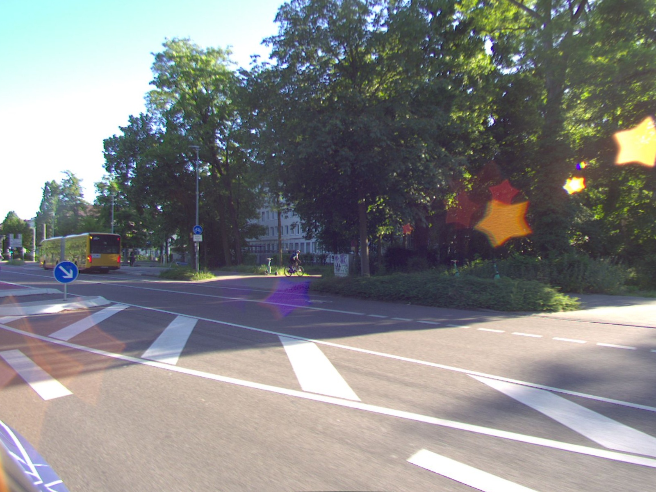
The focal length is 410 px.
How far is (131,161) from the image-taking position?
3387cm

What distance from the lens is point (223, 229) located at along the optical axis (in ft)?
126

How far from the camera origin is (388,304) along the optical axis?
43.1ft

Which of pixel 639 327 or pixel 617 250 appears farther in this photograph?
pixel 617 250

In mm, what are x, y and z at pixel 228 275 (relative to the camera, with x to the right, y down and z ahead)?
(-7563, 2157, 31371)

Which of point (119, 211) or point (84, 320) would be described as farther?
point (119, 211)

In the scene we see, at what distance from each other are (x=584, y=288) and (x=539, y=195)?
4.83 m

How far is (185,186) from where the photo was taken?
3384 centimetres

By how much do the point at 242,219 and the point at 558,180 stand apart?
32.8 meters

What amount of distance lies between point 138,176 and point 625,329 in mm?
32097

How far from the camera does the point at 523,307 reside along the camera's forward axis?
11.0m

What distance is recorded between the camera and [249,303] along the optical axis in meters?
12.7

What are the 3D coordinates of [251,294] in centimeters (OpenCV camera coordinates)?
(-306, 190, 1664)

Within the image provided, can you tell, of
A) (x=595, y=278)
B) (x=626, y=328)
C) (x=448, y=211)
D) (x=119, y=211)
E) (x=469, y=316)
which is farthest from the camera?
(x=119, y=211)

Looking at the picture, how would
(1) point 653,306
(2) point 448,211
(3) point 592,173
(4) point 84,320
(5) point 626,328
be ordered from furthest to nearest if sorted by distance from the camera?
(2) point 448,211 → (3) point 592,173 → (1) point 653,306 → (4) point 84,320 → (5) point 626,328

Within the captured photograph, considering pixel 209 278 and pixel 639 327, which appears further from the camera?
pixel 209 278

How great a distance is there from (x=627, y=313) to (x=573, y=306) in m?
1.24

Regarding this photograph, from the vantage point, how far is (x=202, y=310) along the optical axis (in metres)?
10.9

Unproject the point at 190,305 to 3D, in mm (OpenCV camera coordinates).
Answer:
(-4015, 1681, 12151)

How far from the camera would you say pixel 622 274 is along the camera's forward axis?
16.4 metres

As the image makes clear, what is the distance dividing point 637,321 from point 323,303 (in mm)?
8184

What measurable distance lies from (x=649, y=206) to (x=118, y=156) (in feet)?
110

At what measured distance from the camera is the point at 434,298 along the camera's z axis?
12211mm
